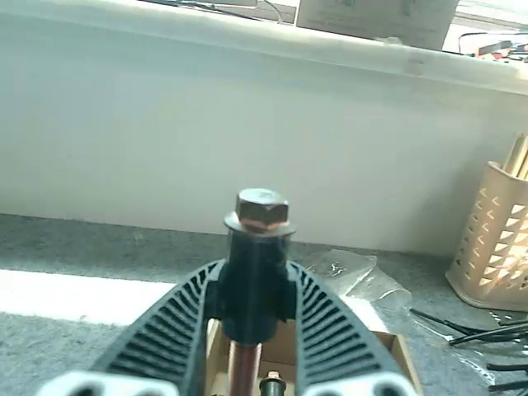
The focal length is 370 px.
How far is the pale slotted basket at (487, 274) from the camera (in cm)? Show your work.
Actual size ≈ 16.4 cm
Opposite edges: (487, 167), (487, 307)
Size in pixels = 307 − 167 = 140 px
Depth = focal length × actual size ÷ size in pixels = 370 × 16.4 ÷ 140 = 43.3 cm
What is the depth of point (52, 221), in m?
0.488
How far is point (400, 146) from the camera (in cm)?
47.7
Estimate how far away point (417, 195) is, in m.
0.506
